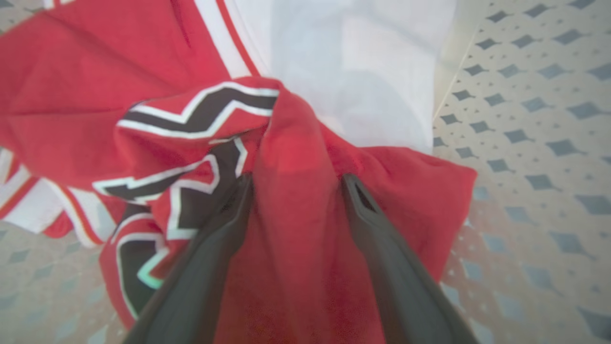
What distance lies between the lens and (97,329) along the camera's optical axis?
3.49 inches

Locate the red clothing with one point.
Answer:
(295, 143)

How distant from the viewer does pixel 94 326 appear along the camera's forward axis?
8.9cm

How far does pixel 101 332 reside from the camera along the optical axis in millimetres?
89

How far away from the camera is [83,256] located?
0.108 m

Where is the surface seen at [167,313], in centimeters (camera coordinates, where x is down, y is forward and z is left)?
(3.6, 5.3, 3.3)

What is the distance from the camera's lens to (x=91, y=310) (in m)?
0.093

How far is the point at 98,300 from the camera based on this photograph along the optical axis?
97 mm

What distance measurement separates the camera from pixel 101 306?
9.6cm

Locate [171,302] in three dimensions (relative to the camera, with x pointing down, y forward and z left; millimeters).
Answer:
(34, 55, 33)

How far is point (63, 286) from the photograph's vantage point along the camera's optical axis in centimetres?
9.5
